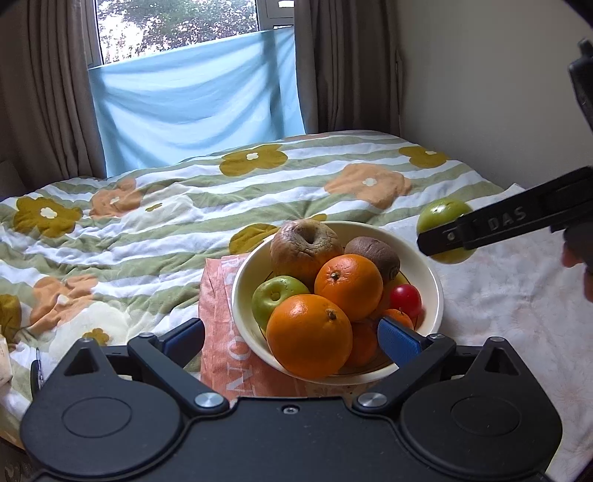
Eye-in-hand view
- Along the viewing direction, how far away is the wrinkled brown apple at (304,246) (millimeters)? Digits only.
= 248
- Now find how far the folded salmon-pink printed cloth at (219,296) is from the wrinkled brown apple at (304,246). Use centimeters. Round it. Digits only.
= 11
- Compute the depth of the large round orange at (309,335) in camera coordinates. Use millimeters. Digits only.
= 167
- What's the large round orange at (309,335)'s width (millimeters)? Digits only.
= 61
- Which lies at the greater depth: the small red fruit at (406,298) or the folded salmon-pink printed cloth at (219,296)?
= folded salmon-pink printed cloth
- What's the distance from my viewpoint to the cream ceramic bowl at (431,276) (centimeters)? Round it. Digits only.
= 25
